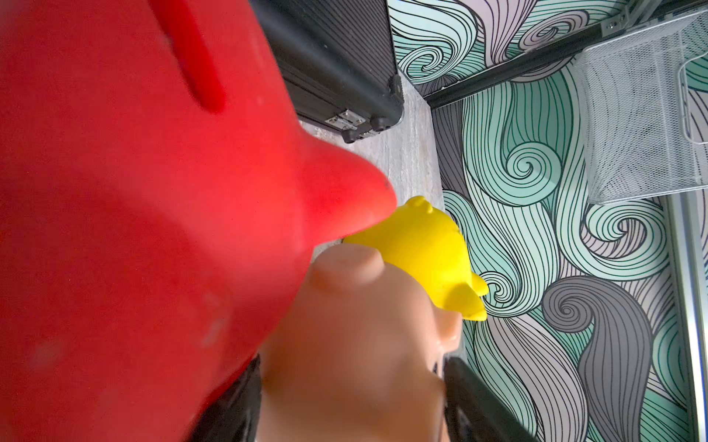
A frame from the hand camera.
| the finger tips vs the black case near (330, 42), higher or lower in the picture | Lower |
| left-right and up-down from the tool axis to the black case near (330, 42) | Left by 1 cm, up by 11 cm |
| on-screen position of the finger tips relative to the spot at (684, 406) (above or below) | Above |
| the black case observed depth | 15 cm |
